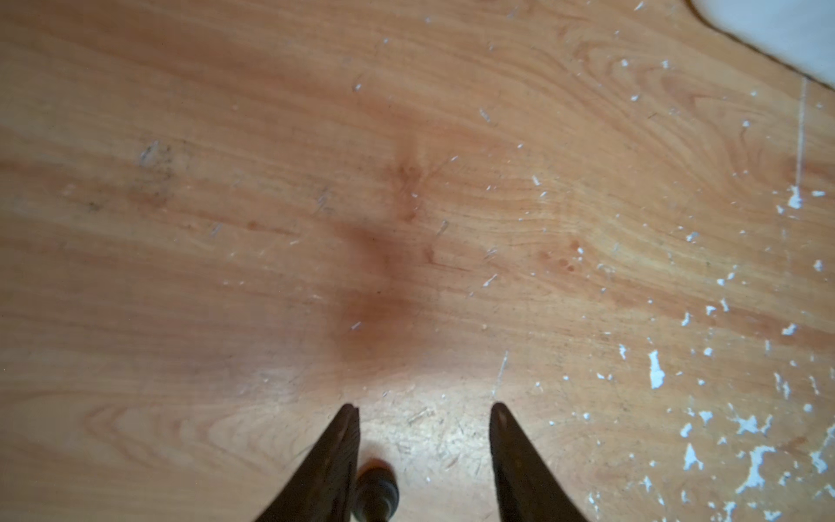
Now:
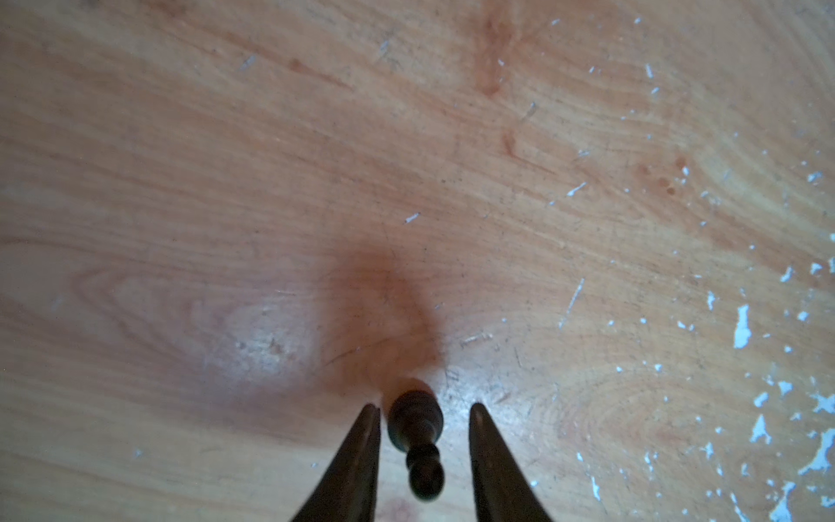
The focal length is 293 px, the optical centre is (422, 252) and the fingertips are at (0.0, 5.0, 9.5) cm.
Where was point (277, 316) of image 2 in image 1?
[250, 423]
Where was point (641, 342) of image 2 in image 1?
[567, 397]
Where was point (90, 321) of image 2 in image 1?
[97, 450]
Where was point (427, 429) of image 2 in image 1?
[382, 506]
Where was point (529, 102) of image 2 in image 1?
[441, 220]
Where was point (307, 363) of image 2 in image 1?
[278, 458]
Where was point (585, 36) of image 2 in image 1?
[479, 164]
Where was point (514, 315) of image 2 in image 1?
[452, 390]
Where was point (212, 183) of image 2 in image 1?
[192, 324]
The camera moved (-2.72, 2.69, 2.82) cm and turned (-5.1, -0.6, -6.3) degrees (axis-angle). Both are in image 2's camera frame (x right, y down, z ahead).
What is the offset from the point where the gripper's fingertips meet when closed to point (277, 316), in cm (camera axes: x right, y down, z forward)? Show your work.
Same point in image 1: (250, 423)
Lens distortion: small, but non-square pixels can throw off triangulation
Depth by eye ≈ 10.1 cm
Right of the camera = (x - centre x) × depth / focal length = (277 - 422) × 10.1 / 293 = -5.0 cm
Down from the camera = (y - centre y) × depth / focal length = (316 - 252) × 10.1 / 293 = 2.2 cm
From the fingertips = (right, down, depth) - fingertips = (-5.0, 2.2, 10.1) - (0.0, 5.0, 9.5) = (-5.0, -2.8, 0.6) cm
Between the fingers? no
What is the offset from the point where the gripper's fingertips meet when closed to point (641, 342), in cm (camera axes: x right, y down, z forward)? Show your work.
Same point in image 1: (567, 397)
Lens distortion: small
Without the rotation = (567, 397) rotated by (5.1, 0.6, 6.3) degrees = (550, 381)
Parallax in x = 550 - 641 = -91 px
Pixels from centre = 550 - 422 = 128 px
Depth = (focal length × move right - pixels from centre × move ahead) / parallax = (293 × (-2.72) - 128 × 2.82) / (-91) = (-796.96 - 360.96) / (-91) = -1157.92 / (-91) = 12.7 cm
Right of the camera ≈ 9.5 cm
Down from the camera ≈ 3.7 cm
From the fingertips = (right, down, depth) - fingertips = (9.5, 3.7, 12.7) - (0.0, 5.0, 9.5) = (9.5, -1.3, 3.2) cm
Between the fingers? no
